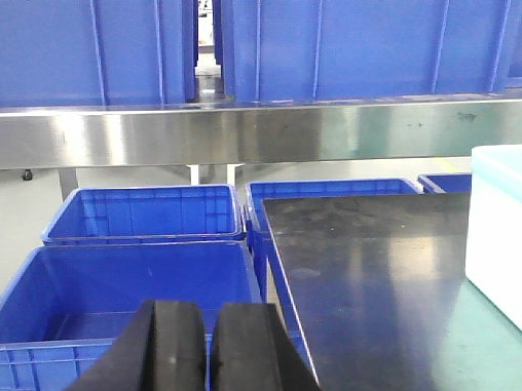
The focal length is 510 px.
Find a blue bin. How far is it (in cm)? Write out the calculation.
Pixel: (290, 48)
Edge pixels: (224, 50), (513, 50)
Span in pixels = 513 - 224 = 289 px
True span ≈ 32.9 cm
Distance from the camera = focal length · true span / span in pixels = 510 · 32.9 / 289 = 58.1 cm
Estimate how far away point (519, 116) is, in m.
0.537
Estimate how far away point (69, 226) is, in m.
1.238
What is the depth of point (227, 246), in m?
1.049
